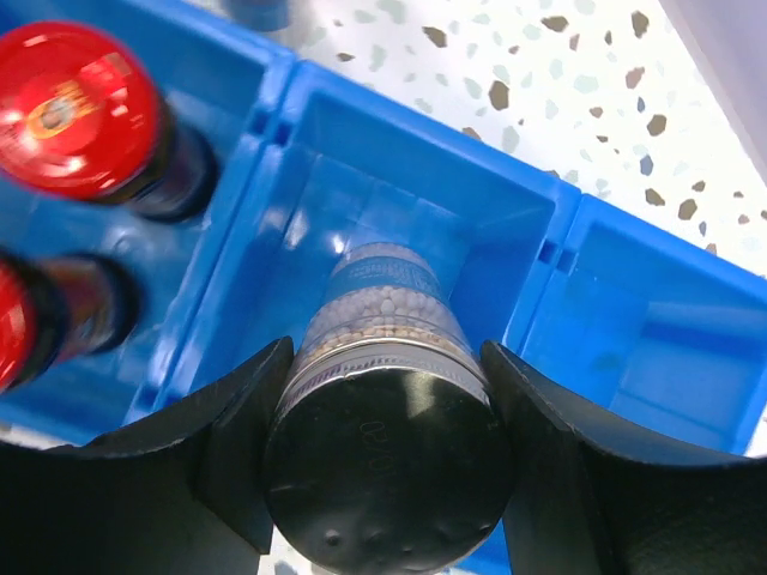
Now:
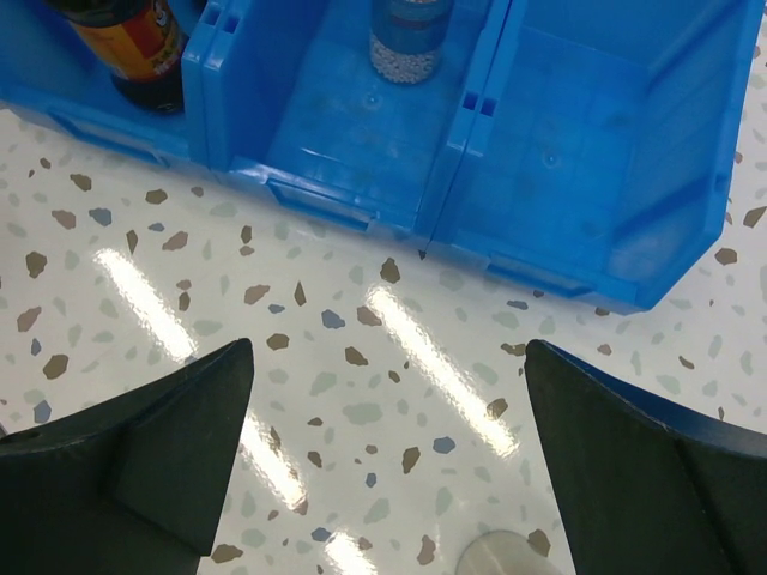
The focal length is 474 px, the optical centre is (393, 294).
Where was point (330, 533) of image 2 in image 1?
out of view
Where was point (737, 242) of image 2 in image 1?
hidden
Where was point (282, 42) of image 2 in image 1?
[238, 319]
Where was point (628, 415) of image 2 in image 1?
on the gripper
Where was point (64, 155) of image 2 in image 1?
out of view
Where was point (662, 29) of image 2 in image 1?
[670, 296]
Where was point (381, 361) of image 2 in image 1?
out of view
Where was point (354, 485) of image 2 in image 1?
out of view
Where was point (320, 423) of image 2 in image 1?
out of view
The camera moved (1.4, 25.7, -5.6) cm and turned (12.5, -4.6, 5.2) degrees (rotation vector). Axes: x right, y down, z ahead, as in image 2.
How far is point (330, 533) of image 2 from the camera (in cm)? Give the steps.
Same point in image 1: out of view, so can't triangulate
Depth ≈ 32.4 cm
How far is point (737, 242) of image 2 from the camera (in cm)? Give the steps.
Same point in image 1: hidden, so can't triangulate
Depth ≈ 38.1 cm
